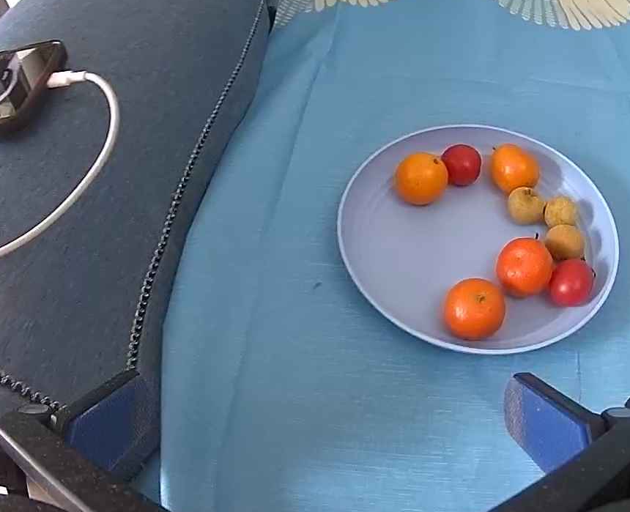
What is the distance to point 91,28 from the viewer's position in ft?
1.099

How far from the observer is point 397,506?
27.9cm

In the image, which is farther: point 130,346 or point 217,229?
point 217,229

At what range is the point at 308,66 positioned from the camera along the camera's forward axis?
49.1 cm

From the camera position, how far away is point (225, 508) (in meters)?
0.282

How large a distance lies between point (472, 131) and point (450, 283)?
0.134 meters

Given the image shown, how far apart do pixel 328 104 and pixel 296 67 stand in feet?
0.199

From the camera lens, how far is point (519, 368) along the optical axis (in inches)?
12.45

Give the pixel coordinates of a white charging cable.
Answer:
[83, 184]

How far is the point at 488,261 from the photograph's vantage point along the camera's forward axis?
36.0 cm

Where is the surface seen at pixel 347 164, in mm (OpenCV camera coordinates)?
(26, -72, 427)

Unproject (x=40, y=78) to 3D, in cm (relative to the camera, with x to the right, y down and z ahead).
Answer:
(-15.6, -10.0, 27.0)

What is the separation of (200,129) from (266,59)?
0.170 metres

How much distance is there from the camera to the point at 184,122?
39.2 centimetres

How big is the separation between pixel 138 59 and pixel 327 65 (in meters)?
0.211

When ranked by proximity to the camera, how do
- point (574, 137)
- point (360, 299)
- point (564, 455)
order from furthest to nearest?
point (574, 137), point (360, 299), point (564, 455)

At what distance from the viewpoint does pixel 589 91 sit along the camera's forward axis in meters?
0.454

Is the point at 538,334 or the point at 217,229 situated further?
the point at 217,229
